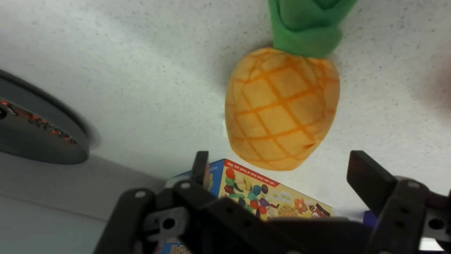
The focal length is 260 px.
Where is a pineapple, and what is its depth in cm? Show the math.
Pixel: (282, 109)
Endpoints: (233, 70), (340, 90)
Size in pixels = √((340 - 233)² + (90 - 70)²) = 109 px
True size ≈ 7.5 cm
Distance from the camera = focal length × true size / size in pixels = 260 × 7.5 / 109 = 17.9 cm
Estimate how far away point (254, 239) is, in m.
0.078
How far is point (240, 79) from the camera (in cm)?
17.7
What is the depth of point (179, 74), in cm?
23.9
